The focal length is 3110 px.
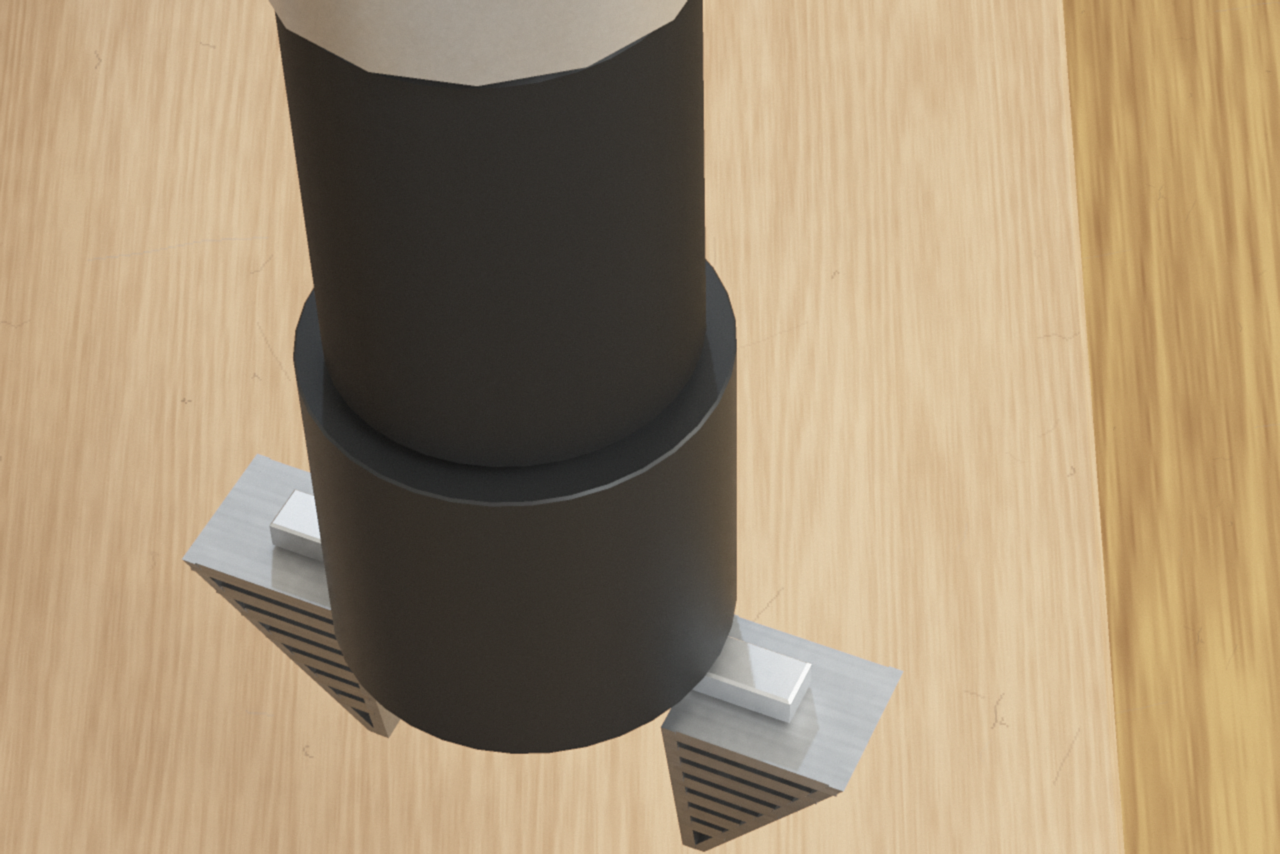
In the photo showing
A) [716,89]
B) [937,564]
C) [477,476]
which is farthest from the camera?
[716,89]

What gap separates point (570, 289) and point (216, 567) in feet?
0.42

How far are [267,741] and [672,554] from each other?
276 mm

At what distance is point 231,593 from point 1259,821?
3.355ft

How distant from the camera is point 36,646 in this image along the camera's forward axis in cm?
73.9

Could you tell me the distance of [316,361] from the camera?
18.61 inches

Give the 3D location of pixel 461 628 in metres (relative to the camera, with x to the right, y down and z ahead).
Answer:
(-0.027, 0.031, 0.475)

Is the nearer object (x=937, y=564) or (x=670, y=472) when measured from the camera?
(x=670, y=472)

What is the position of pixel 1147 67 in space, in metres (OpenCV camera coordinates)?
(0.273, -0.193, 1.670)

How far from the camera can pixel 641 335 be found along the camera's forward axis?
0.44 m

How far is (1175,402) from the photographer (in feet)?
5.18

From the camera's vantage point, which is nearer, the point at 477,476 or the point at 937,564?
the point at 477,476

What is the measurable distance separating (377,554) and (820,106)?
1.200 feet

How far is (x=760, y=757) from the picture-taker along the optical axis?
504 millimetres

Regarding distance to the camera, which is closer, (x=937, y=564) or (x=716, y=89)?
(x=937, y=564)

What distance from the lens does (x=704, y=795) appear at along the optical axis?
52.5cm

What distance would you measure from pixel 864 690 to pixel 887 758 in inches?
8.78

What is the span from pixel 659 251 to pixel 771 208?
0.36 m

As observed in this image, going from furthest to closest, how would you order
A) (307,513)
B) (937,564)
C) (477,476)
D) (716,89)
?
(716,89)
(937,564)
(307,513)
(477,476)

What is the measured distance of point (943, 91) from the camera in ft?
2.67

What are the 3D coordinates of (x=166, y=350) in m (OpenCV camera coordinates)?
(-0.118, -0.019, 0.776)

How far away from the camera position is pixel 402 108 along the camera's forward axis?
40.4cm

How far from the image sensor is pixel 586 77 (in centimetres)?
40.3
